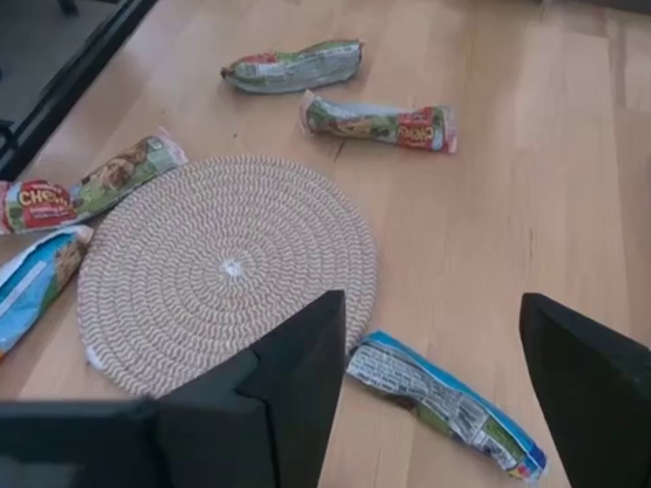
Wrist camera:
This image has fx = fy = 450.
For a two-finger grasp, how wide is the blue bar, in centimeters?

3.2 centimeters.

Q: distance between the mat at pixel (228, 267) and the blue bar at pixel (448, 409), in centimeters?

17.2 centimeters.

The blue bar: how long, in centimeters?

12.4 centimeters.

